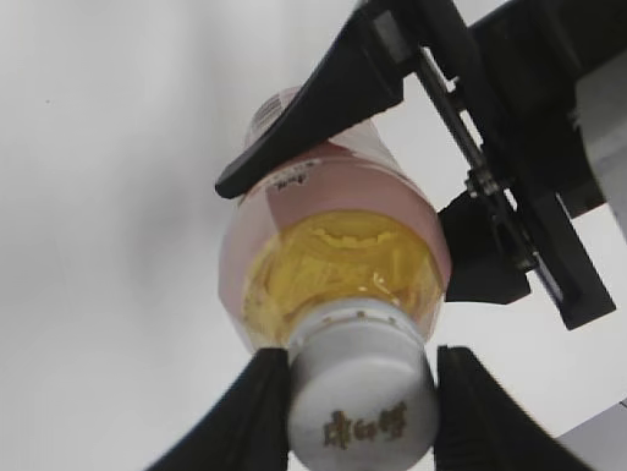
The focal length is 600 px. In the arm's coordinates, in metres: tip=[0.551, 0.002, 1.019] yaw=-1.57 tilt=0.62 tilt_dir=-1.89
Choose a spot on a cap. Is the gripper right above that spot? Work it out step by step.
Cap: pixel (363, 416)
Where the gripper would land: (63, 81)
Error right in the picture: about -0.009 m (as if seen from straight overhead; perspective puts the point's pixel right of the landing spot)
Error up in the picture: about 0.011 m (as if seen from straight overhead; perspective puts the point's pixel below the landing spot)
Picture right, in the arm's axes = (cos(yaw), sin(yaw)) = (cos(-1.57), sin(-1.57)) = (0.001, -1.000)
Picture up, in the arm's axes = (-sin(yaw), cos(yaw)) = (1.000, 0.001)
Move = error right * picture right + error up * picture up = -0.009 * (0.001, -1.000) + 0.011 * (1.000, 0.001) = (0.011, 0.009) m
New position = tip + move = (0.551, 0.002) + (0.011, 0.009) = (0.562, 0.011) m
Distance to move = sqrt(0.011^2 + 0.009^2) = 0.014 m
Lined up (within 0.02 m)? 0.014 < 0.02, so yes
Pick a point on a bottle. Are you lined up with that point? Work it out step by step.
Bottle: pixel (344, 245)
Where the gripper would land: (63, 81)
Error right in the picture: about 0.011 m
Error up in the picture: about 0.020 m (as if seen from straight overhead; perspective puts the point's pixel below the landing spot)
Picture right, in the arm's axes = (cos(yaw), sin(yaw)) = (cos(-1.57), sin(-1.57)) = (0.001, -1.000)
Picture up, in the arm's axes = (-sin(yaw), cos(yaw)) = (1.000, 0.001)
Move = error right * picture right + error up * picture up = 0.011 * (0.001, -1.000) + 0.020 * (1.000, 0.001) = (0.020, -0.011) m
New position = tip + move = (0.551, 0.002) + (0.020, -0.011) = (0.571, -0.009) m
Distance to move = sqrt(0.020^2 + (-0.011)^2) = 0.023 m
Lined up (within 0.02 m)? 0.023 >= 0.02, so no
